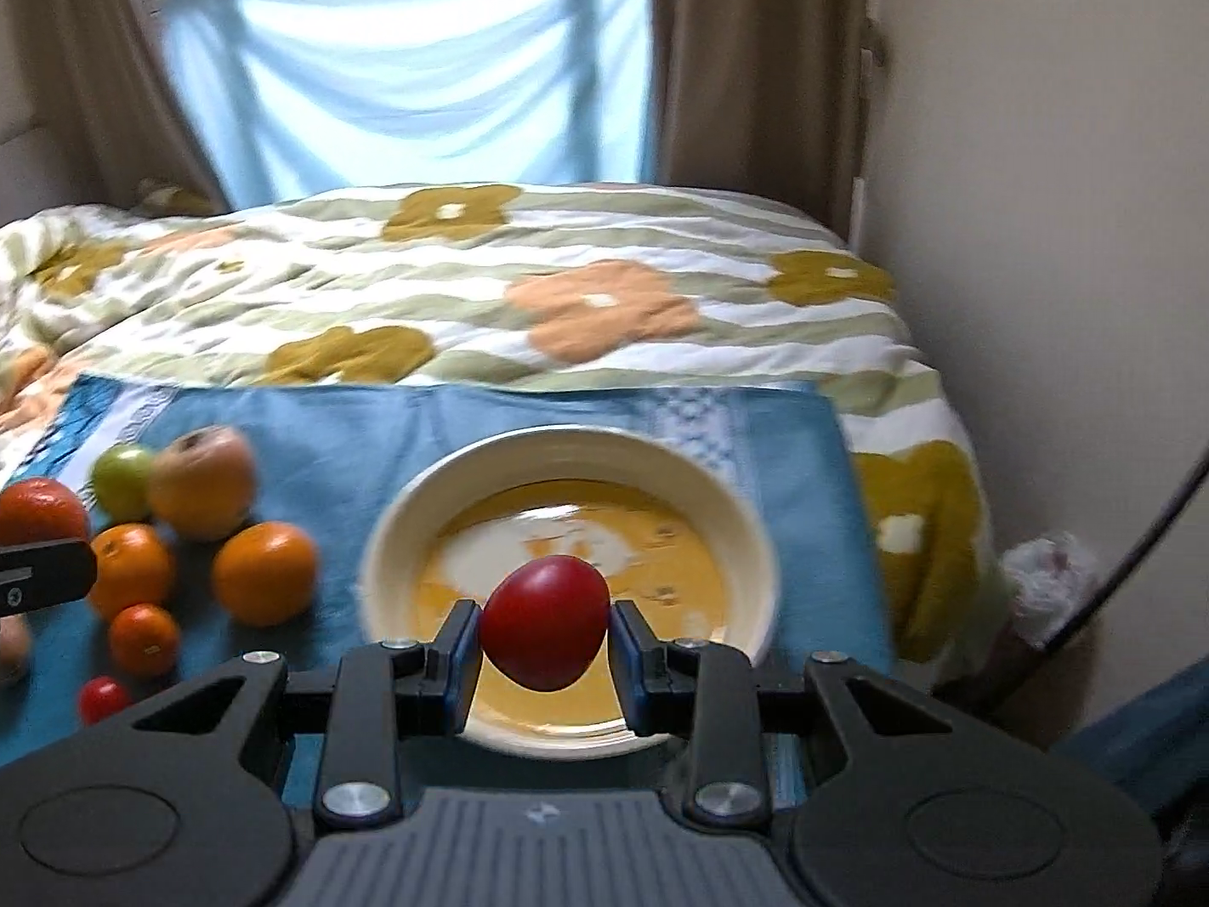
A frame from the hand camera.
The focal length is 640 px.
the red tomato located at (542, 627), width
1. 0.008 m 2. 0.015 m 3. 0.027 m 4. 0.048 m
3
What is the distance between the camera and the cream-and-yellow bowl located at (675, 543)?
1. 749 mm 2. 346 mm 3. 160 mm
2
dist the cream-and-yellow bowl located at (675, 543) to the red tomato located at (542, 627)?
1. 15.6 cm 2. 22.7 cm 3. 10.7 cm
2
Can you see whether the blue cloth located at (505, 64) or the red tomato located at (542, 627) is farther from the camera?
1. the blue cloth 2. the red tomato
1
